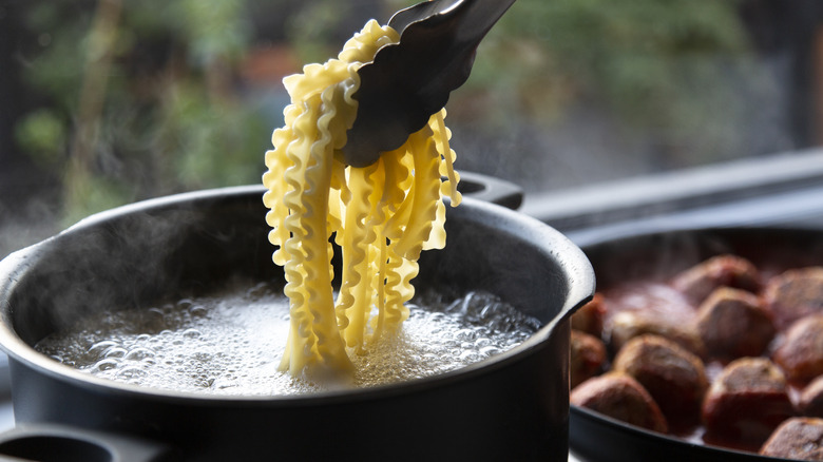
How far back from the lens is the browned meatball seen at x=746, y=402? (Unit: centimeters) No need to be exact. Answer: 57 cm
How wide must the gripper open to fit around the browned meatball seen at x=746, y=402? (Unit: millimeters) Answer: 43 mm
